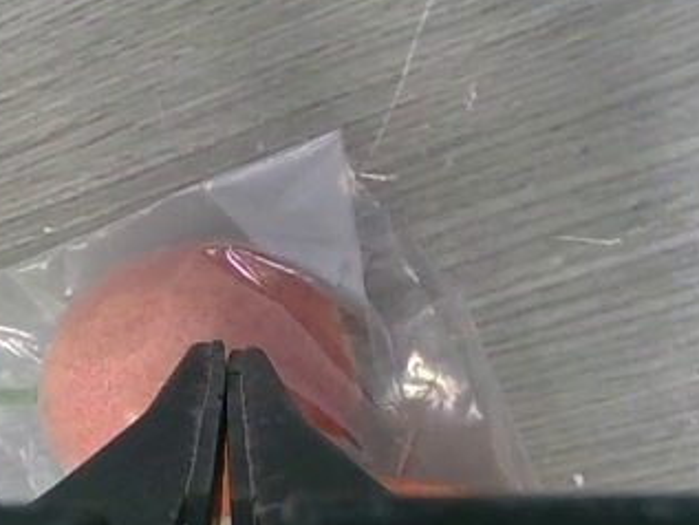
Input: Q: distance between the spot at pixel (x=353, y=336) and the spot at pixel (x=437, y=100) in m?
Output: 0.056 m.
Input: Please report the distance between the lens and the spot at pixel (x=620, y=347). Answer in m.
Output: 0.196 m.
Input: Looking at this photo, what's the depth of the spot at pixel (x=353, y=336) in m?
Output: 0.180 m.
